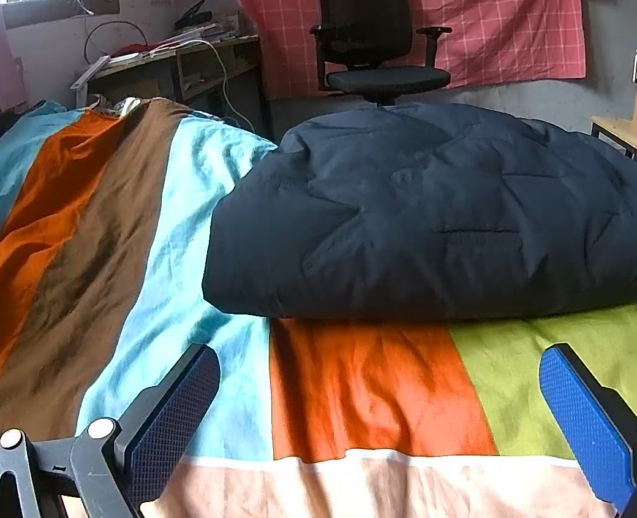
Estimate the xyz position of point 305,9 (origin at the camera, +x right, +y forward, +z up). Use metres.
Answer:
(-0.107, 1.538, 1.202)

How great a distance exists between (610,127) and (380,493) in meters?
1.277

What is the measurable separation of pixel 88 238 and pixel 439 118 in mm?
498

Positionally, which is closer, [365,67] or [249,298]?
[249,298]

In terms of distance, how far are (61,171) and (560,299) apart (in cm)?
74.0

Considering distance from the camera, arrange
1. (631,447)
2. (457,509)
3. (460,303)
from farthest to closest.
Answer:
(460,303)
(457,509)
(631,447)

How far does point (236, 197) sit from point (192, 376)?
232mm

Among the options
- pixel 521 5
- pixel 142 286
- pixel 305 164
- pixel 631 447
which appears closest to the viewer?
pixel 631 447

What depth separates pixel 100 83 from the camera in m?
0.854

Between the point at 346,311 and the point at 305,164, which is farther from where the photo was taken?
the point at 305,164

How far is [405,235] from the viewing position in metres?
0.264

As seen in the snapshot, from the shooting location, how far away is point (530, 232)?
9.93 inches

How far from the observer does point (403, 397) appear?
270 mm

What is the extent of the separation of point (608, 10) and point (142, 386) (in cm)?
250.9

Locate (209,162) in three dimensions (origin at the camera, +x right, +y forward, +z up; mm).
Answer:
(-175, 563, 148)

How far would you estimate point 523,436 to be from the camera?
0.218 metres

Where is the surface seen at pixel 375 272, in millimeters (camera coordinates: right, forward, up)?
(41, 266, -10)

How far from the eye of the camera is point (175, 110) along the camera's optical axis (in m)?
0.708

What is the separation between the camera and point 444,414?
25.0 cm

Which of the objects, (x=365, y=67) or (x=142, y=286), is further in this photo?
(x=365, y=67)

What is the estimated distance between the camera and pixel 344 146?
1.105ft

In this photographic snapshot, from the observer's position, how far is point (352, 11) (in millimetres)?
1420

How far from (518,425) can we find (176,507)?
0.256 meters
